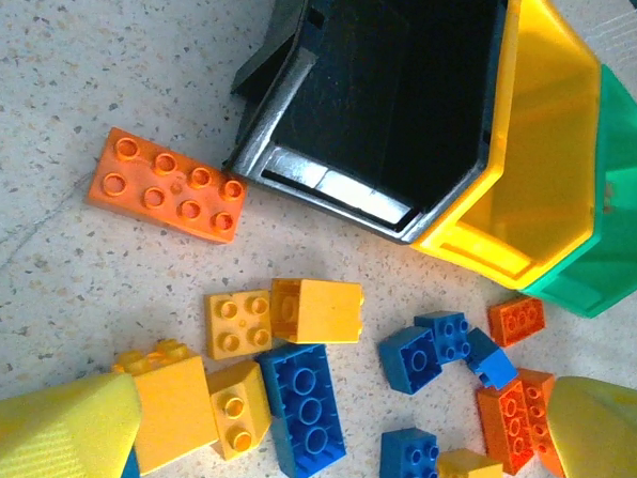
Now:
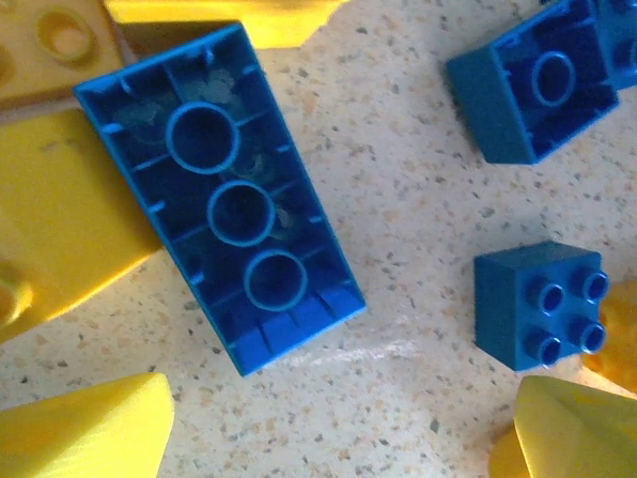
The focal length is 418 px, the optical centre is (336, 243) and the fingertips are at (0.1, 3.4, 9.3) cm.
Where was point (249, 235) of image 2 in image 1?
[311, 420]
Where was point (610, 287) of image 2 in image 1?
[440, 453]
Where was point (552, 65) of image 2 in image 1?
[418, 355]
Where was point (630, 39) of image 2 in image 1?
[446, 346]
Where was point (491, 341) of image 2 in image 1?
out of view
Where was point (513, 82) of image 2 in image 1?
[405, 362]
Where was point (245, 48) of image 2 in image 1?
[323, 350]
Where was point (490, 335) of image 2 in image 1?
[387, 475]
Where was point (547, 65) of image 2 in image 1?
[417, 355]
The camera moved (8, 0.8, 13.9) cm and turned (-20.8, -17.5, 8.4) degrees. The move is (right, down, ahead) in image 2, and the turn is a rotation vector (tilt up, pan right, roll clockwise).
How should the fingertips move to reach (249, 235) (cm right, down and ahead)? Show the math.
Same point in image 1: (311, 420)
Lens distortion: small
With the camera's turn undone = (311, 420) rotated by (20.8, 17.5, -8.4) degrees = (453, 254)
Disparity in x = 453 − 249 = 204 px
Pixels from centre = 453 − 336 = 117 px
Depth = (focal length × move right − pixels from centre × move ahead) / disparity = (418 × 8 − 117 × 13.9) / 204 = (3344 − 1626.3) / 204 = 1717.7 / 204 = 8.4 cm
Right of the camera = (x − centre x) × depth / focal length = (249 − 336) × 8.4 / 418 = -1.7 cm
Down from the camera = (y − centre y) × depth / focal length = (235 − 243) × 8.4 / 418 = -0.2 cm
From the fingertips = (right, down, depth) − fingertips = (-1.7, -0.2, 8.4) − (0.1, 3.4, 9.3) = (-1.8, -3.6, -0.9) cm
Is that point where the fingertips would close? no
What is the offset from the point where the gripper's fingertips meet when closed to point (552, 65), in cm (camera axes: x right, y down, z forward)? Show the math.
Same point in image 1: (418, 355)
Lens distortion: small
With the camera's turn undone = (418, 355) rotated by (20.8, 17.5, -8.4) degrees = (567, 179)
Disparity in y = 179 − 65 = 114 px
Pixels from centre = 179 − 243 = -64 px
Depth = (focal length × move down − pixels from centre × move ahead) / disparity = (418 × 0.8 − (-64) × 13.9) / 114 = (334.4 − (-889.6)) / 114 = 1224 / 114 = 10.7 cm
Right of the camera = (x − centre x) × depth / focal length = (552 − 336) × 10.7 / 418 = 5.5 cm
Down from the camera = (y − centre y) × depth / focal length = (65 − 243) × 10.7 / 418 = -4.6 cm
From the fingertips = (right, down, depth) − fingertips = (5.5, -4.6, 10.7) − (0.1, 3.4, 9.3) = (5.4, -8.0, 1.4) cm
Is that point where the fingertips would close? no
